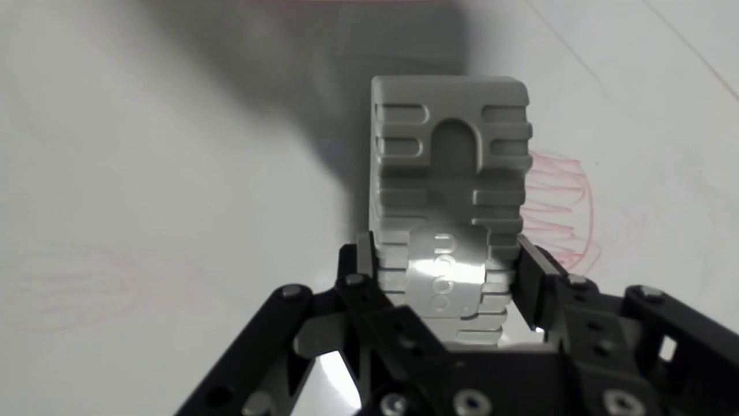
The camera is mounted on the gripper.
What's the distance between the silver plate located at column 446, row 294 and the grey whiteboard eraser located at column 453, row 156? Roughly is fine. About 2 in
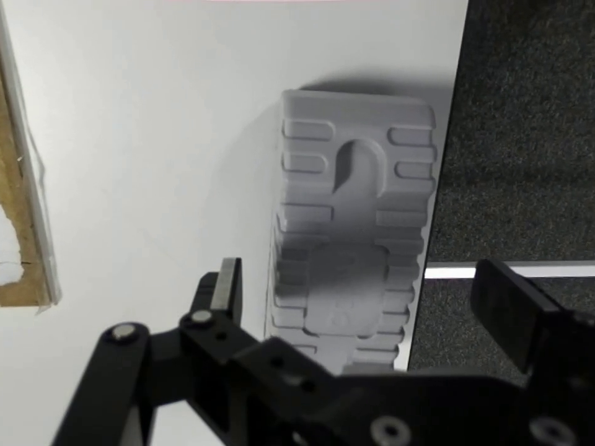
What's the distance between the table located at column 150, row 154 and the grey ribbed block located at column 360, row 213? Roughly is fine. About 4 in
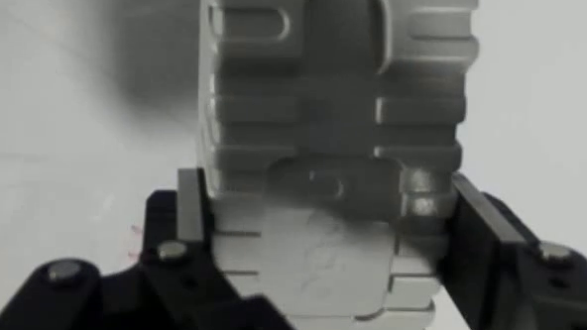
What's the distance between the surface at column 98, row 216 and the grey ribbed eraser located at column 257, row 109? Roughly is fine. About 7 in
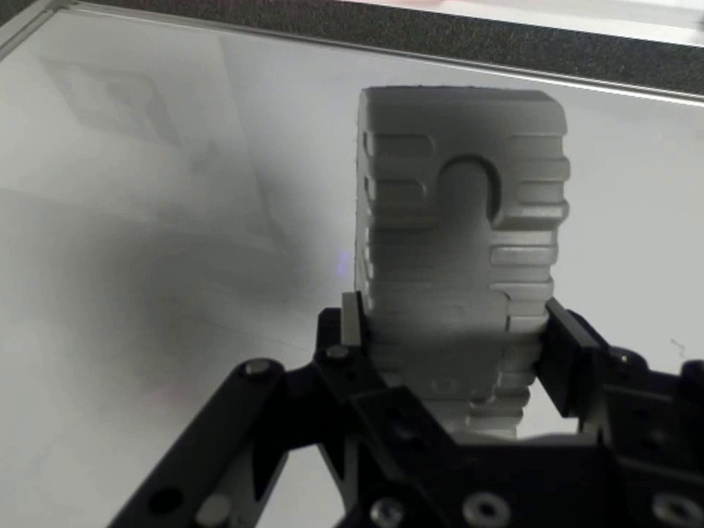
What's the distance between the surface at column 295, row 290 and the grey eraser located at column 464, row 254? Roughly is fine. About 14 in
